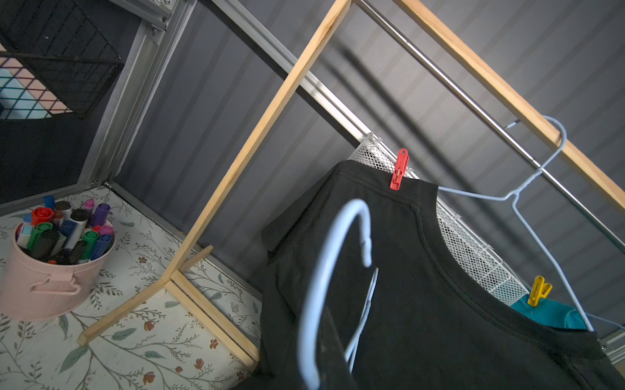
- Is the surface at (238,266) or the surface at (194,281) the nearer one? Reply in plain English.
- In the depth comparison of the surface at (238,266) and the surface at (194,281), the closer one is the surface at (194,281).
- For this image, is the surface at (355,69) less than 65 cm away from the camera? Return a boolean.
- True
- Which sits closer to the camera, the surface at (523,292) or the surface at (456,273), in this frame? Reply in plain English.
- Comparing the surface at (523,292) with the surface at (456,273), the nearer to the camera is the surface at (456,273).
- Next, the distance between the surface at (194,281) and the surface at (523,292). Reply in plain English.
- From the surface at (194,281) to the surface at (523,292) it is 63.7 cm.
- Let me know the depth of the surface at (148,138). Reply in plain English.
- The depth of the surface at (148,138) is 49.9 cm.
- How much distance separates the camera from the surface at (251,252)? Reply in plain English.
- From the lens, the surface at (251,252) is about 57.1 cm away.
- How far is the surface at (148,138) from the surface at (251,252)? Reply in plain English.
- The actual distance between the surface at (148,138) and the surface at (251,252) is close to 34.5 cm.
- Can you measure the surface at (355,69) to the surface at (238,266)? Reply in plain English.
- Between the surface at (355,69) and the surface at (238,266), the distance is 52.0 cm.
